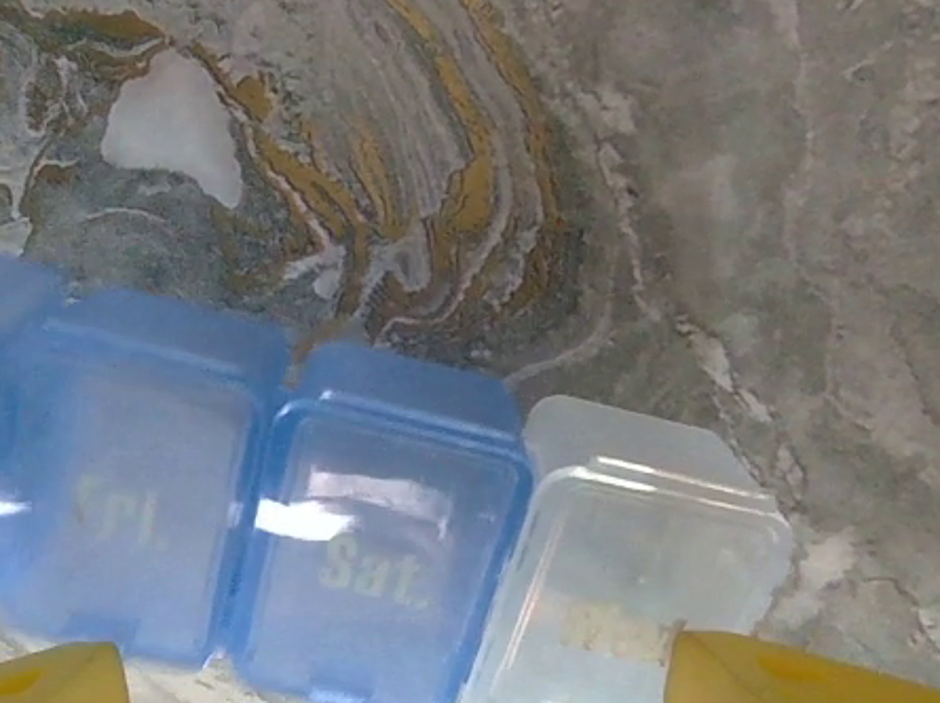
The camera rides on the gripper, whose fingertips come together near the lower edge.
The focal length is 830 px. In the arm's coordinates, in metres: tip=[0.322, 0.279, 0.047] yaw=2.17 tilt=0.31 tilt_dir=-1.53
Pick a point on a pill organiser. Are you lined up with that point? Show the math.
Pill organiser: pixel (267, 516)
Going straight down, the gripper lands at: (400, 671)
Offset right in the image ≈ -0.013 m
Offset up in the image ≈ 0.020 m
Image right, in the arm's axes = (cos(yaw), sin(yaw)) = (cos(2.17), sin(2.17)) = (-0.564, 0.826)
Image up, in the arm's axes = (-sin(yaw), cos(yaw)) = (-0.826, -0.564)
Move = offset right * image right + offset up * image up = -0.013 * (-0.564, 0.826) + 0.020 * (-0.826, -0.564) = (-0.009, -0.022) m
Goal = tip + move = (0.322, 0.279) + (-0.009, -0.022) = (0.313, 0.257) m
Length of the move = sqrt((-0.009)^2 + (-0.022)^2) = 0.024 m
Lined up (within 0.02 m)? 0.024 >= 0.02, so no
